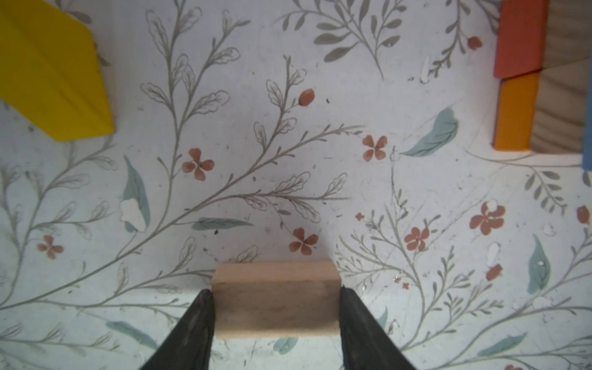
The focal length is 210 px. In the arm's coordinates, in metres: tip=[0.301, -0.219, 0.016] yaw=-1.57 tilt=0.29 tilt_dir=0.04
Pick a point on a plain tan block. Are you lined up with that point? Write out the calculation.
Plain tan block: at (272, 299)
Going straight down, the gripper lands at: (276, 302)
Gap right in the image ≈ -0.002 m
Gap up in the image ≈ 0.001 m
Image right, in the arm's axes = (cos(yaw), sin(yaw)) = (cos(-1.57), sin(-1.57)) = (0.001, -1.000)
Image up, in the arm's axes = (-sin(yaw), cos(yaw)) = (1.000, 0.001)
Move = gap right * image right + gap up * image up = -0.002 * (0.001, -1.000) + 0.001 * (1.000, 0.001) = (0.001, 0.002) m
Target = tip + move = (0.301, -0.219) + (0.001, 0.002) = (0.302, -0.217) m
Length of the move = sqrt(0.001^2 + 0.002^2) = 0.002 m
Lined up (within 0.02 m)? 0.002 < 0.02, so yes
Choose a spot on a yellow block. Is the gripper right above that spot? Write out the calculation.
Yellow block: at (519, 89)
Going straight down, the gripper lands at: (276, 302)
Gap right in the image ≈ 0.100 m
Gap up in the image ≈ 0.087 m
Image right, in the arm's axes = (cos(yaw), sin(yaw)) = (cos(-1.57), sin(-1.57)) = (0.001, -1.000)
Image up, in the arm's axes = (-sin(yaw), cos(yaw)) = (1.000, 0.001)
Move = gap right * image right + gap up * image up = 0.100 * (0.001, -1.000) + 0.087 * (1.000, 0.001) = (0.087, -0.100) m
Target = tip + move = (0.301, -0.219) + (0.087, -0.100) = (0.388, -0.319) m
Length of the move = sqrt(0.087^2 + (-0.100)^2) = 0.133 m
Lined up (within 0.02 m)? 0.133 >= 0.02, so no
